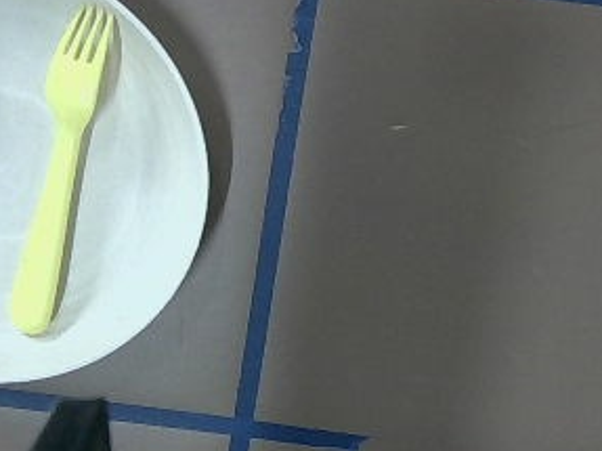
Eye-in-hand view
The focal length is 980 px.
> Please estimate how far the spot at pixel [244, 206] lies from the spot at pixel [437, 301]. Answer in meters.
About 0.104 meters
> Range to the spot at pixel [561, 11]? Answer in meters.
About 0.437 meters
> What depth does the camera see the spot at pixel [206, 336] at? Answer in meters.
About 0.485 meters
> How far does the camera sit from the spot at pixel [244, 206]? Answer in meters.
About 0.466 meters
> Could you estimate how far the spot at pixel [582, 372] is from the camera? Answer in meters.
About 0.488 meters
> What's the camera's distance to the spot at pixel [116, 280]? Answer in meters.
About 0.466 meters
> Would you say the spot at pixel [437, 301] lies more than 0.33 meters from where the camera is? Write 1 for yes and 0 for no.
1
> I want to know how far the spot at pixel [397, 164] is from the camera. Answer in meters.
About 0.459 meters
